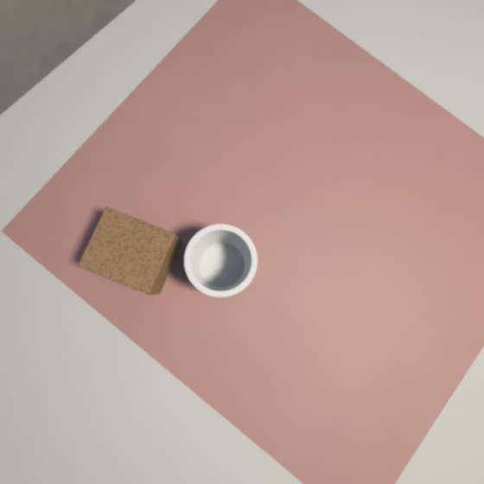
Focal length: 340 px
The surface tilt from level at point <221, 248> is 1 deg.
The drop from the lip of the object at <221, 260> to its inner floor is 5.3 cm.
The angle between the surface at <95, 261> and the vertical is 90 deg.
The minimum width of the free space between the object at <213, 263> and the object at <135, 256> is 1.4 cm.
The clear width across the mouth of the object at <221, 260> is 4.7 cm.
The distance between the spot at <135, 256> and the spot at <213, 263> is 7.4 cm.
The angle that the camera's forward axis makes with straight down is 8 deg.
